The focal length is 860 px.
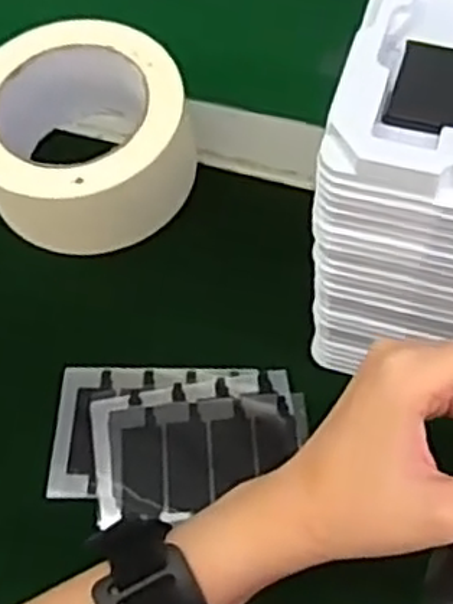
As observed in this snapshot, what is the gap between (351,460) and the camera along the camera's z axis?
293mm

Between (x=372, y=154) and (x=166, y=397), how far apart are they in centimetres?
17.3

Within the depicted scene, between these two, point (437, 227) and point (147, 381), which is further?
point (147, 381)

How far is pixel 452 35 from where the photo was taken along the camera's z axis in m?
0.320

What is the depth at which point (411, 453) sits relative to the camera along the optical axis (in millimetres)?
286

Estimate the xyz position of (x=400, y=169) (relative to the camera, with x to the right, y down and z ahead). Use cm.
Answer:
(5.7, -4.3, 28.3)

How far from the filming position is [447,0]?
0.327 meters

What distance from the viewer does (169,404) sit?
40.7cm

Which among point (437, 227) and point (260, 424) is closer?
point (437, 227)

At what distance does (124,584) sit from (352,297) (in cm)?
14.6

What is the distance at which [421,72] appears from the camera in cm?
31.2

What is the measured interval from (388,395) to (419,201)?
0.066 metres

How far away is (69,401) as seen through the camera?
0.414 meters

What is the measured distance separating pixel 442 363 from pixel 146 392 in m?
0.170

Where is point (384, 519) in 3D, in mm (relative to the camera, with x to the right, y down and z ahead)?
(54, 74, 286)

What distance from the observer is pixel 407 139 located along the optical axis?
29.1cm

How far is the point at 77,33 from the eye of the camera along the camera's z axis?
1.497 ft

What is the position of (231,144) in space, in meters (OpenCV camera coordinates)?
(0.003, -0.086, 0.488)

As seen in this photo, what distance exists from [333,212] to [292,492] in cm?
10.2

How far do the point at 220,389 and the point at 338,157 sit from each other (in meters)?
0.151
